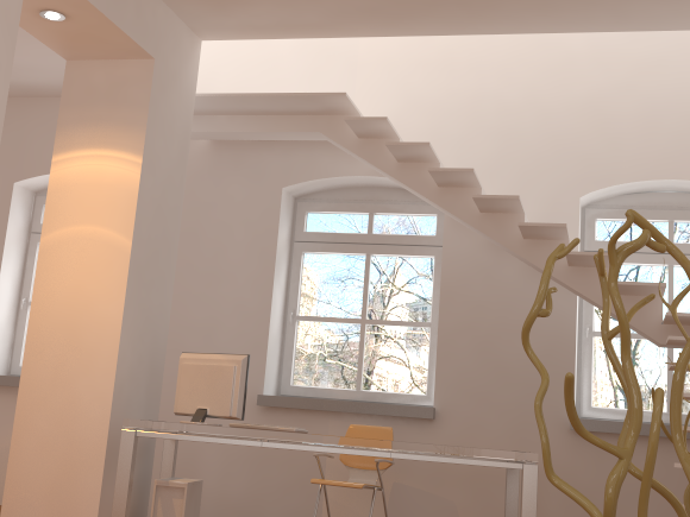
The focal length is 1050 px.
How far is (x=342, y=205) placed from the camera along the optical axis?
8536mm

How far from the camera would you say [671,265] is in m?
7.85

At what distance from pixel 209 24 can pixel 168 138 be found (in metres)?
0.85

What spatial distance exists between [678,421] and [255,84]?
289 inches

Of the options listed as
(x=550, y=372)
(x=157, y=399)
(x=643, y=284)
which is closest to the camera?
(x=643, y=284)

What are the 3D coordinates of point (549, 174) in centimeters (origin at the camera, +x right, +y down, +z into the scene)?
(152, -63, 785)

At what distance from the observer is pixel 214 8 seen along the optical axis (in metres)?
6.77

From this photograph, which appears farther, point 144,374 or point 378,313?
point 378,313

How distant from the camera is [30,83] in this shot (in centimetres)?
866

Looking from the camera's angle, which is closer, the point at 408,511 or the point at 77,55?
the point at 77,55

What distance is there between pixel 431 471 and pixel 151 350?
2254 millimetres

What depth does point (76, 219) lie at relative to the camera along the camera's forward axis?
656 cm

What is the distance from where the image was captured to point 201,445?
812 centimetres

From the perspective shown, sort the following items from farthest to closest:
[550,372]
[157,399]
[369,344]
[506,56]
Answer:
[369,344] → [506,56] → [550,372] → [157,399]

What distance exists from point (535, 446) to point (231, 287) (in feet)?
8.51

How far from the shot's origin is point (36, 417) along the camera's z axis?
6.38 m

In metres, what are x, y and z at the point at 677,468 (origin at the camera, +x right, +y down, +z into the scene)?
(2.24, 1.42, 7.29)

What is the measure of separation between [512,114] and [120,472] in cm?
402

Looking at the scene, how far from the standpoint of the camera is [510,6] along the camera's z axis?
6390mm

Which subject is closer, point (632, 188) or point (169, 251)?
point (169, 251)

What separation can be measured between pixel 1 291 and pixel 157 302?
260cm

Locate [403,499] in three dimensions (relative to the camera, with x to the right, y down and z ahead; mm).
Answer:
(419, 1720, 7686)

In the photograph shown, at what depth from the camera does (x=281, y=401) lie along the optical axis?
7.95 m
